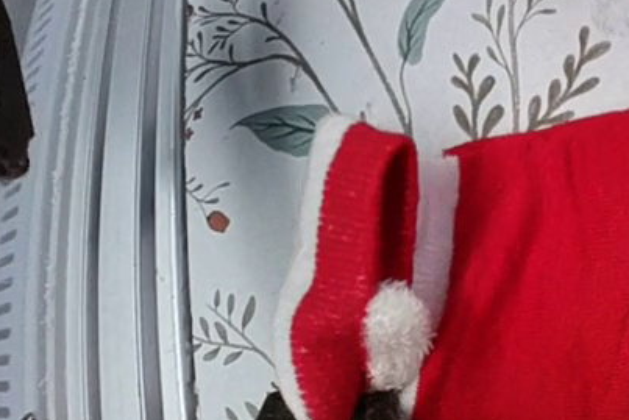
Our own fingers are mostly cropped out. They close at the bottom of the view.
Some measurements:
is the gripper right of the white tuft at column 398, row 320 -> no
